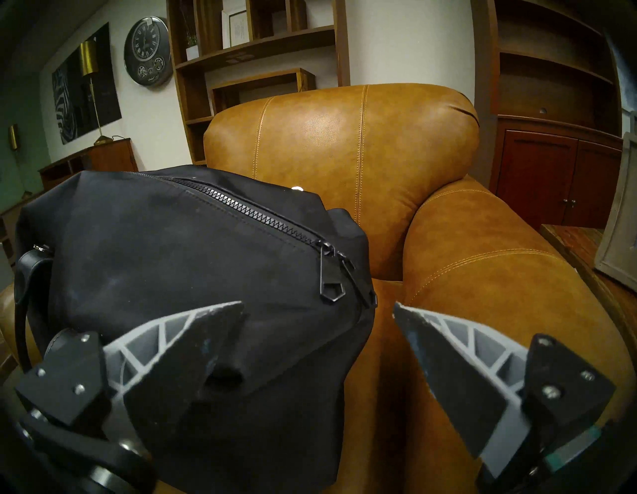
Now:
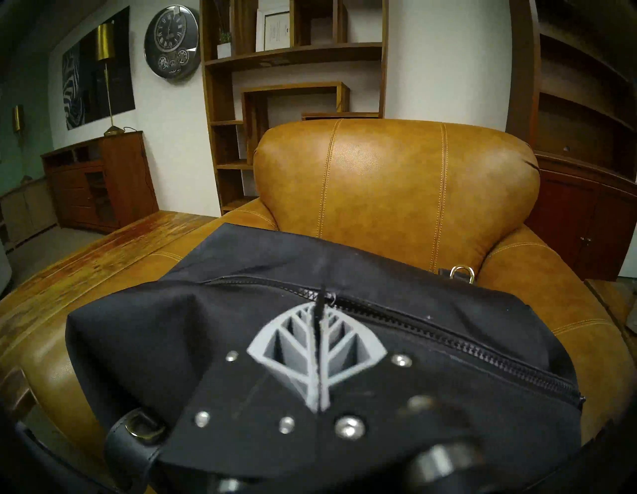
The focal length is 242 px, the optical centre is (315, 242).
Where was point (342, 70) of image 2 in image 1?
[304, 58]
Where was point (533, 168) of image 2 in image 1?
[466, 115]
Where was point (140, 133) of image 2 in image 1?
[128, 140]
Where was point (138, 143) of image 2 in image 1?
[126, 149]
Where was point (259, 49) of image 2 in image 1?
[225, 47]
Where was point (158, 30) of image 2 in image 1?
[135, 41]
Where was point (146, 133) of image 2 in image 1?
[133, 139]
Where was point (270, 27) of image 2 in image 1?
[235, 26]
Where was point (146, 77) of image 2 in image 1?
[129, 86]
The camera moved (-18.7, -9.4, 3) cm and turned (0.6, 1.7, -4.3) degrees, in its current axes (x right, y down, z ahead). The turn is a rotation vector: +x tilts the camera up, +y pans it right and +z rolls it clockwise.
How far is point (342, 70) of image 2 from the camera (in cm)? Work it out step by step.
In image 1: (304, 58)
Lens distortion: too large to triangulate
Depth by eye ≈ 142.2 cm
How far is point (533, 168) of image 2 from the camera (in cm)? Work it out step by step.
In image 1: (466, 115)
Lens distortion: too large to triangulate
Depth by eye ≈ 53.1 cm
